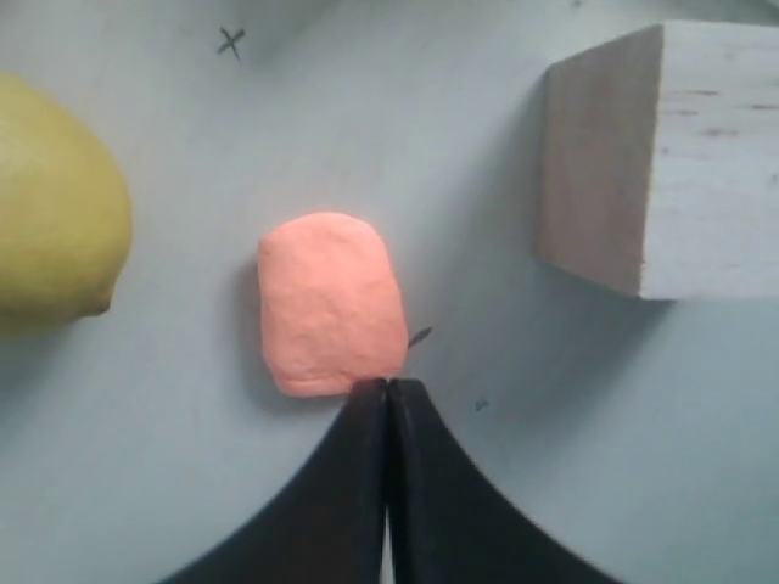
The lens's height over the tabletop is 7.2in.
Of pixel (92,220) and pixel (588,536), pixel (588,536) is lower.
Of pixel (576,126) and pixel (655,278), pixel (655,278) is higher.
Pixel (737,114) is 2.3in above the tabletop.
